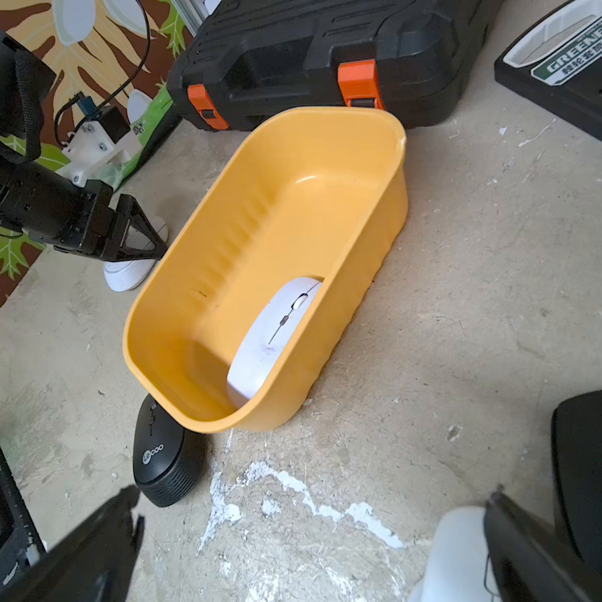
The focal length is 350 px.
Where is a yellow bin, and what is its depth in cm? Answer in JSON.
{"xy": [301, 210], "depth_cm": 34.7}
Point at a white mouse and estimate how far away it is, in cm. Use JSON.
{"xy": [273, 328], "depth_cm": 27.1}
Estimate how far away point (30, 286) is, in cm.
56.1
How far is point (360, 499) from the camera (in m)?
0.217
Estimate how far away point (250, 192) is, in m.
0.341
